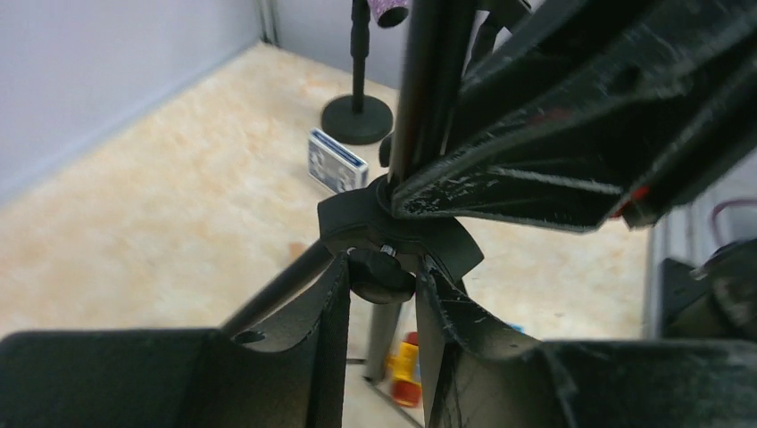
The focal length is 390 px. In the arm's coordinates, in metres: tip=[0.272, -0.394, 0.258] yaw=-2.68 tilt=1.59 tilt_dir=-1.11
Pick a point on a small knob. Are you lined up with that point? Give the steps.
Small knob: at (382, 281)
Going straight down, the gripper lands at: (384, 264)
Gap right in the image ≈ -0.001 m
Gap up in the image ≈ -0.012 m
Image right, in the arm's axes = (cos(yaw), sin(yaw)) = (cos(-2.68), sin(-2.68)) = (-0.895, -0.445)
Image up, in the arm's axes = (-sin(yaw), cos(yaw)) = (0.445, -0.895)
Move = gap right × image right + gap up × image up = -0.001 × (-0.895, -0.445) + (-0.012) × (0.445, -0.895) = (-0.004, 0.011) m
Target = tip + move = (0.272, -0.394) + (-0.004, 0.011) = (0.268, -0.383) m
Distance to move = √((-0.004)² + 0.011²) = 0.012 m
Lined up (within 0.02 m)? 0.012 < 0.02, so yes
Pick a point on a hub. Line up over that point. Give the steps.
Hub: at (357, 218)
Going straight down, the gripper lands at: (384, 264)
Gap right in the image ≈ -0.011 m
Gap up in the image ≈ 0.014 m
Image right, in the arm's axes = (cos(yaw), sin(yaw)) = (cos(-2.68), sin(-2.68)) = (-0.895, -0.445)
Image up, in the arm's axes = (-sin(yaw), cos(yaw)) = (0.445, -0.895)
Move = gap right × image right + gap up × image up = -0.011 × (-0.895, -0.445) + 0.014 × (0.445, -0.895) = (0.016, -0.008) m
Target = tip + move = (0.272, -0.394) + (0.016, -0.008) = (0.288, -0.402) m
Distance to move = √(0.016² + (-0.008)²) = 0.018 m
Lined up already (within 0.02 m)? 0.018 < 0.02, so yes
